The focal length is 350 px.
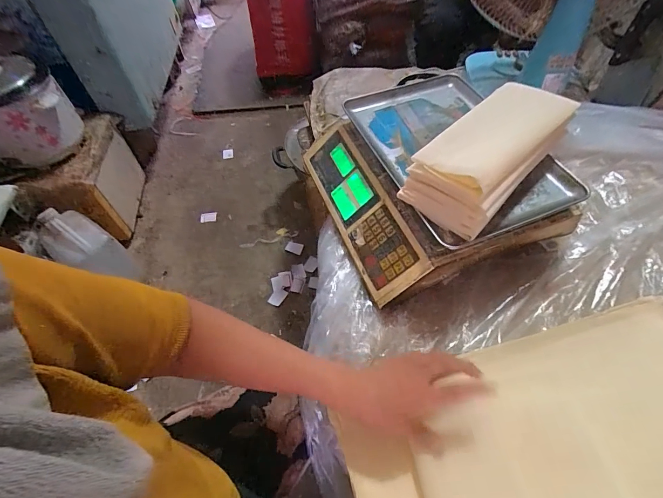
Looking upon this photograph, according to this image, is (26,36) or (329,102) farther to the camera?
(26,36)

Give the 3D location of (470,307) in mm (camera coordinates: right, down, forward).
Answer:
(200, 85, 507)

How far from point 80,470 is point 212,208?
46.79 inches

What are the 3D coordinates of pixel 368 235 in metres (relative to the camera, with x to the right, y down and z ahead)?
(0.055, -0.020, 0.525)

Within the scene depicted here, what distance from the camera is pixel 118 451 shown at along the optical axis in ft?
0.711

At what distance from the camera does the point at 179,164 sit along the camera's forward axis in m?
1.429

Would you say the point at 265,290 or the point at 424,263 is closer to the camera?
the point at 424,263

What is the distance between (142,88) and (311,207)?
0.660 metres

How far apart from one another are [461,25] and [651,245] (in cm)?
98.5

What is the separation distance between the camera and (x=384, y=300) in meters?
0.490

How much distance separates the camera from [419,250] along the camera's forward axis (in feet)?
1.550

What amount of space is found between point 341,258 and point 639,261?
453 mm

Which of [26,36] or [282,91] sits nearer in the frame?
[26,36]

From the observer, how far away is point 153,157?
140.2cm

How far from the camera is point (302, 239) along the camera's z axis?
1.164m

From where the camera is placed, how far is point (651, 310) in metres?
0.473

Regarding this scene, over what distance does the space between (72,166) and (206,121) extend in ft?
2.482

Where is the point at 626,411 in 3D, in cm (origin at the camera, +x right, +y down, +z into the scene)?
(34.3, 19.0, 40.9)

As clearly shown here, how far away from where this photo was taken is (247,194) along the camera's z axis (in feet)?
4.409

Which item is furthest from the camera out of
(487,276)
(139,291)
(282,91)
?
(282,91)

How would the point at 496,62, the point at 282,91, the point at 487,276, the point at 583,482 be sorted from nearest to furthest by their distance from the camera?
the point at 583,482, the point at 487,276, the point at 496,62, the point at 282,91

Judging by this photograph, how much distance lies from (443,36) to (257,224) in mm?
944

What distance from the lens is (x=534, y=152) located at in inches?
17.69
